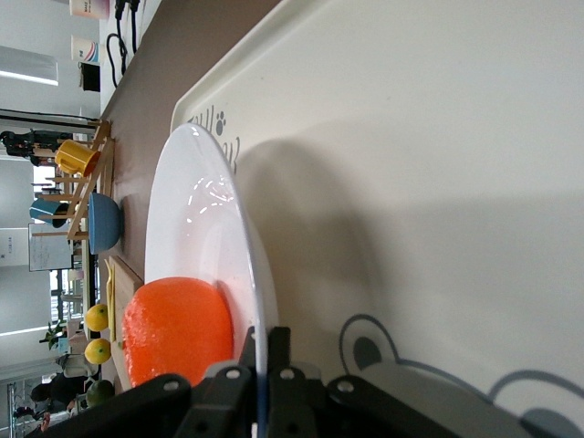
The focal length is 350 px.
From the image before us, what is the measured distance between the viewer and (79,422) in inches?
3.67

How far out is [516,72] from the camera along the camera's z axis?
10.0cm

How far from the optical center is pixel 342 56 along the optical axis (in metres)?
0.161

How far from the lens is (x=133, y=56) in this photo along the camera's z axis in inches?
23.32

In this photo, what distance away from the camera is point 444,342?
120 millimetres

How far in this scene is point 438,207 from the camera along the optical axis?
0.122 metres

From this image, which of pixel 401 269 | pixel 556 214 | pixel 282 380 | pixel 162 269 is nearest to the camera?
pixel 556 214

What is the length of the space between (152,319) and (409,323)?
0.480ft

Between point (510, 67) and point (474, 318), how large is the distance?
76 millimetres

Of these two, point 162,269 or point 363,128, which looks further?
point 162,269

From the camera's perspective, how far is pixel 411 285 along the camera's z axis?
0.431ft

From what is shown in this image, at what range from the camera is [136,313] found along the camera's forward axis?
211 mm

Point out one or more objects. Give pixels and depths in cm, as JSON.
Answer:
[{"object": "tray", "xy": [438, 182], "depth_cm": 12.1}, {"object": "orange", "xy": [175, 329], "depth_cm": 20.2}, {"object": "plate", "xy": [196, 229], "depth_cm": 26.8}]

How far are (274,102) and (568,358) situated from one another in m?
0.182

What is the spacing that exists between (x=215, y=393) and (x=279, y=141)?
0.466 feet

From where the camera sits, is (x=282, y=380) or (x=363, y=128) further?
(x=363, y=128)

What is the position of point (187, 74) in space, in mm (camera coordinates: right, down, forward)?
(-108, -148, 355)

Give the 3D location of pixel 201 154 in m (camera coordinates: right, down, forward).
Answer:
(-0.059, -0.042, 0.225)
